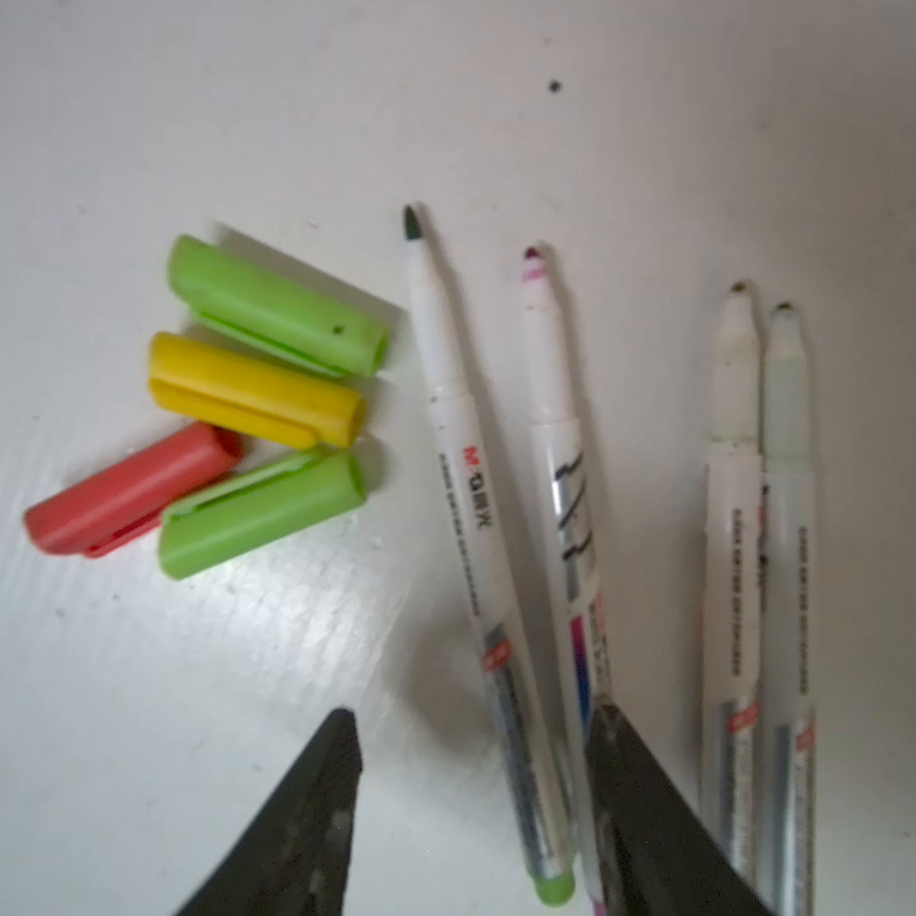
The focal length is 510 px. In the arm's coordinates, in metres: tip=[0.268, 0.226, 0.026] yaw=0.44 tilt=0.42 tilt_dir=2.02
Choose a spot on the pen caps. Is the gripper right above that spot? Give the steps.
Pen caps: pixel (255, 393)
Going straight down, the gripper lands at: (468, 688)
Gap right in the image ≈ -0.041 m
Gap up in the image ≈ 0.059 m
Image right, in the arm's axes = (cos(yaw), sin(yaw)) = (cos(0.44), sin(0.44)) = (0.905, 0.426)
Image up, in the arm's axes = (-sin(yaw), cos(yaw)) = (-0.426, 0.905)
Move = gap right × image right + gap up × image up = -0.041 × (0.905, 0.426) + 0.059 × (-0.426, 0.905) = (-0.062, 0.036) m
Goal = tip + move = (0.268, 0.226) + (-0.062, 0.036) = (0.206, 0.262) m
Distance to move = √((-0.062)² + 0.036²) = 0.072 m
Lined up (within 0.02 m)? 0.072 ≥ 0.02, so no
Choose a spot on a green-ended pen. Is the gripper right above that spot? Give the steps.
Green-ended pen: pixel (457, 475)
Going straight down, the gripper lands at: (468, 688)
Gap right in the image ≈ -0.003 m
Gap up in the image ≈ 0.043 m
Image right, in the arm's axes = (cos(yaw), sin(yaw)) = (cos(0.44), sin(0.44)) = (0.905, 0.426)
Image up, in the arm's axes = (-sin(yaw), cos(yaw)) = (-0.426, 0.905)
Move = gap right × image right + gap up × image up = -0.003 × (0.905, 0.426) + 0.043 × (-0.426, 0.905) = (-0.021, 0.038) m
Goal = tip + move = (0.268, 0.226) + (-0.021, 0.038) = (0.247, 0.264) m
Distance to move = √((-0.021)² + 0.038²) = 0.043 m
Lined up (within 0.02 m)? 0.043 ≥ 0.02, so no
